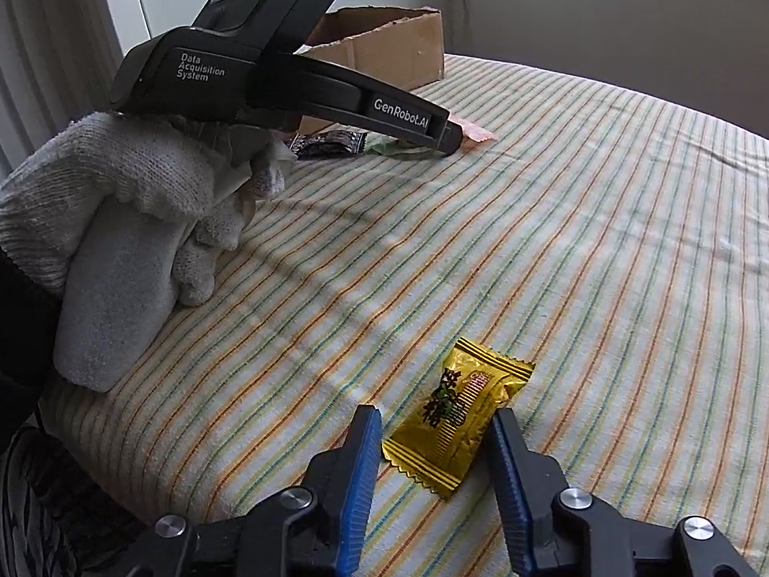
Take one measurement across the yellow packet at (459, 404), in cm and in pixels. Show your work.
Real size ≈ 4.7 cm
Endpoints: (411, 477), (494, 351)
Size in the image = √((494 - 411)² + (477 - 351)²) = 151 px
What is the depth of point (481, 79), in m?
0.321
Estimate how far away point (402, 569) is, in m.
0.098
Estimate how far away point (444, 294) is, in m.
0.163
